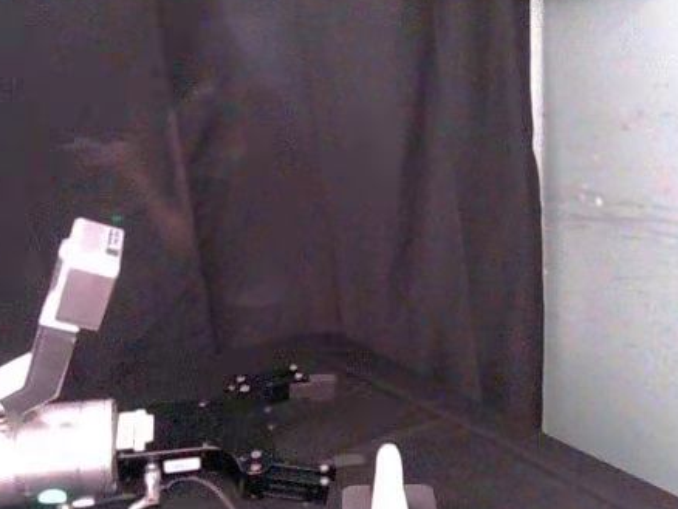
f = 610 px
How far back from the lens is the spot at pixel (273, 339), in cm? Somewhere near 89.2 centimeters.
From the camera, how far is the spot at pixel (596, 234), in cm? 83.2 centimeters or so.
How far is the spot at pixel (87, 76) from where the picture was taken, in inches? That's 28.4 inches.
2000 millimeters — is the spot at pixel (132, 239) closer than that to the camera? yes
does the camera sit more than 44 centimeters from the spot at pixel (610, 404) yes
